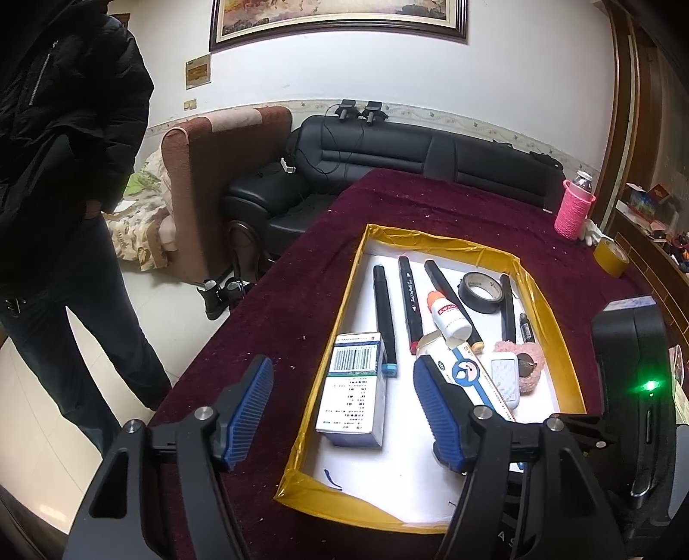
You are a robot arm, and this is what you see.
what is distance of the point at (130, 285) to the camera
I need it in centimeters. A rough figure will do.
136 centimeters.
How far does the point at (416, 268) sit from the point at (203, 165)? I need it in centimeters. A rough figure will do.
114 centimeters.
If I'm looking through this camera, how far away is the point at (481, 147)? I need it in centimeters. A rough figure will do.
126 centimeters.
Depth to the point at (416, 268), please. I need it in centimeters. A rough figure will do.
33 centimeters.
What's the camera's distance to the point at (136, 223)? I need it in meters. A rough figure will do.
1.23 meters.
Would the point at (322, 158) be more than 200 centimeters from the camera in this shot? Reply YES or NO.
NO.
